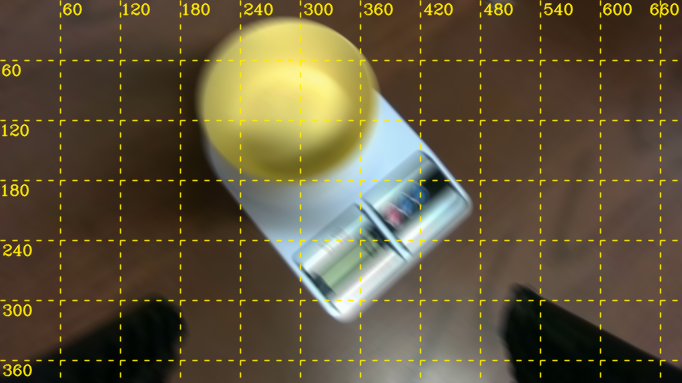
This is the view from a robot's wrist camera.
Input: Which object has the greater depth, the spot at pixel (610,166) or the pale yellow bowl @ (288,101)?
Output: spot at pixel (610,166)
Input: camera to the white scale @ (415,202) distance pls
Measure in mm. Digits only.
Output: 289
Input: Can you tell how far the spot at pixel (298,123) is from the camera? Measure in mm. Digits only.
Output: 272
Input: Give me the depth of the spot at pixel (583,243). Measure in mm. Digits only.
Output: 309
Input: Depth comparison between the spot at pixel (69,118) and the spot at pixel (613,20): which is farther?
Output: spot at pixel (613,20)
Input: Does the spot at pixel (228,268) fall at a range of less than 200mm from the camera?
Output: No.
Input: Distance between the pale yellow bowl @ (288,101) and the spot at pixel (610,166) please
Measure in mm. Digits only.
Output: 307
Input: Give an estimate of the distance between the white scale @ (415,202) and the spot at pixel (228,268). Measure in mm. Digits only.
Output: 164
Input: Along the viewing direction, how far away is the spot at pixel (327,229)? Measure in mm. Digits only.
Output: 277
